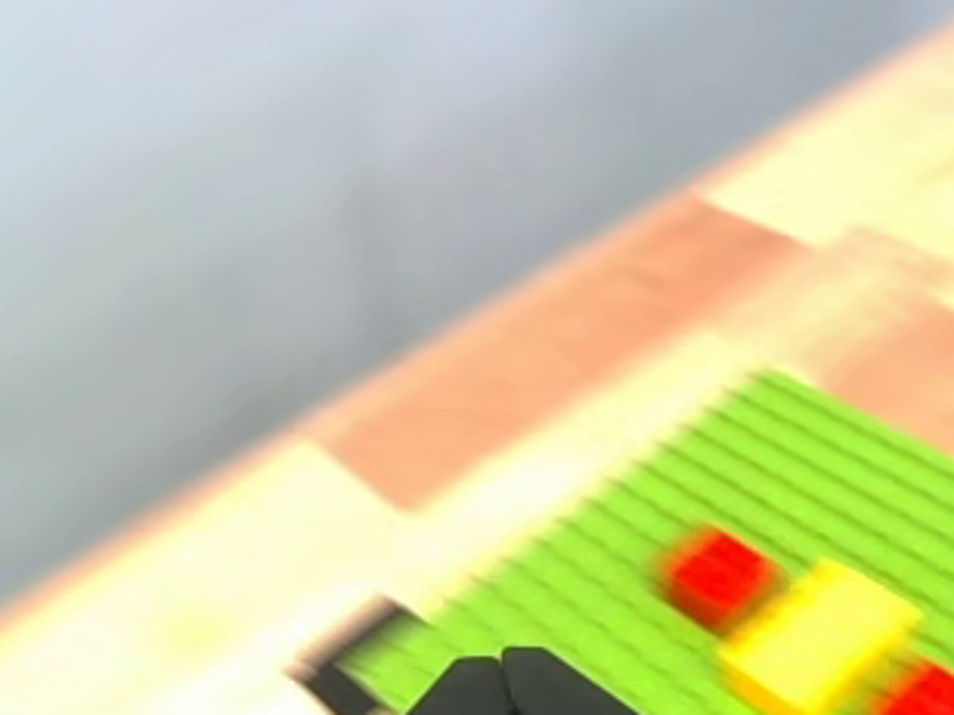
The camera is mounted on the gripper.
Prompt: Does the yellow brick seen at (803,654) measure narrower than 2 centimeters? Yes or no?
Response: No

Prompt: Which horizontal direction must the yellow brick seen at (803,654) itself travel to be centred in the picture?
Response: Left

